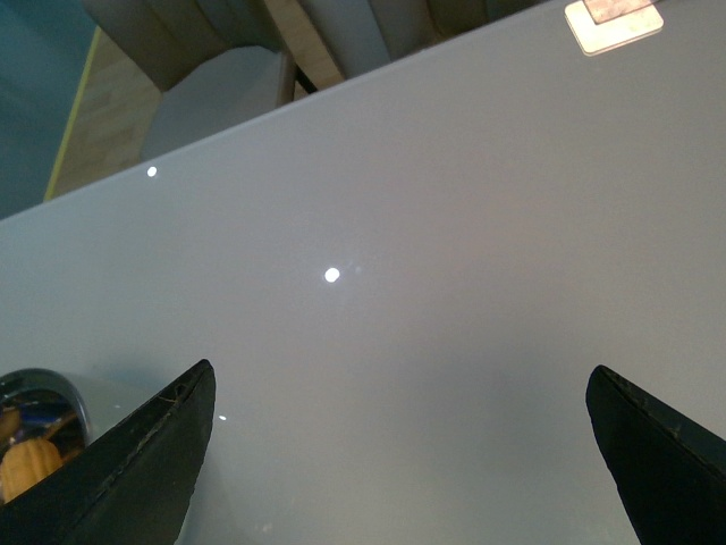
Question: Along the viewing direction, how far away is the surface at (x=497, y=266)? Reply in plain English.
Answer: The surface at (x=497, y=266) sits 0.457 meters from the camera.

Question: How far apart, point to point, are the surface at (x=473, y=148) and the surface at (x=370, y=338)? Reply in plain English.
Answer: The real-world distance between the surface at (x=473, y=148) and the surface at (x=370, y=338) is approximately 0.259 meters.

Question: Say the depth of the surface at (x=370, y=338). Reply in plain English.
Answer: The range from the camera to the surface at (x=370, y=338) is 0.468 meters.

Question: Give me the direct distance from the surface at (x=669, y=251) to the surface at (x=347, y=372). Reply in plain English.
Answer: The estimated distance from the surface at (x=347, y=372) to the surface at (x=669, y=251) is 0.322 meters.

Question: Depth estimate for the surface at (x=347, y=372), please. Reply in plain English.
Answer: The image puts the surface at (x=347, y=372) at a depth of 0.459 meters.

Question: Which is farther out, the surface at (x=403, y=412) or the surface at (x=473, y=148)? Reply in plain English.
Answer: Measured from the camera, the farther of the surface at (x=403, y=412) and the surface at (x=473, y=148) is the surface at (x=473, y=148).

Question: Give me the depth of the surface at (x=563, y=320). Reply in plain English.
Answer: The image puts the surface at (x=563, y=320) at a depth of 0.411 meters.

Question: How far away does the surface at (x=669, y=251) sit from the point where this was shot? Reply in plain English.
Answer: The distance from the camera to the surface at (x=669, y=251) is 0.406 meters.

